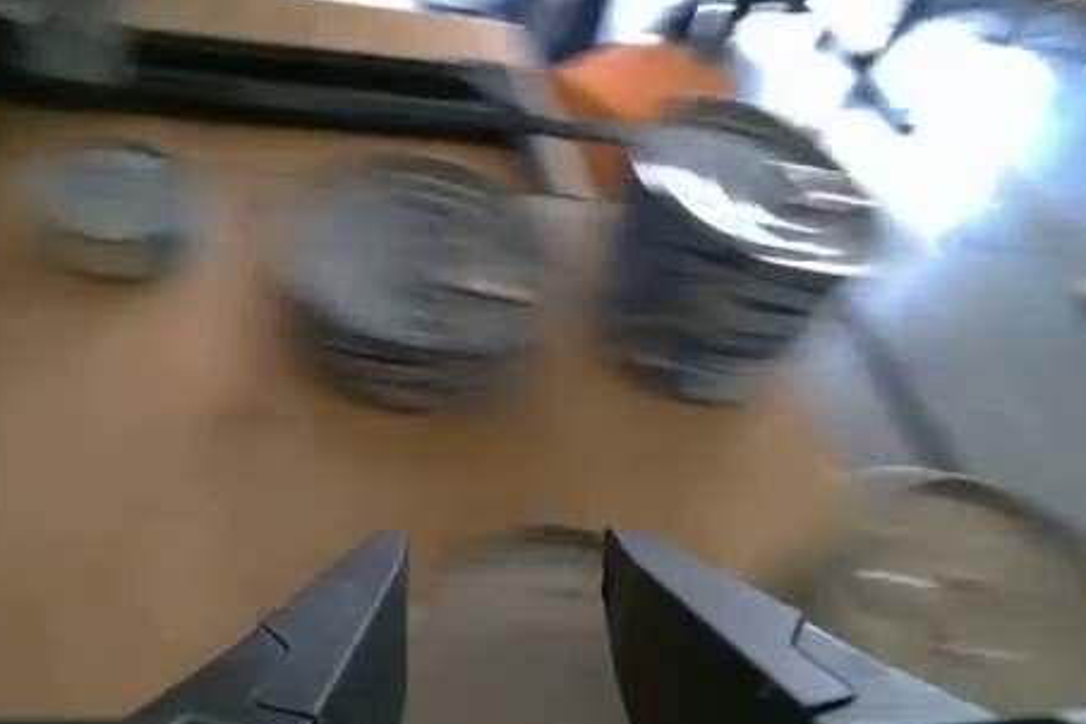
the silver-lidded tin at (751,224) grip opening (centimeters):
9.3
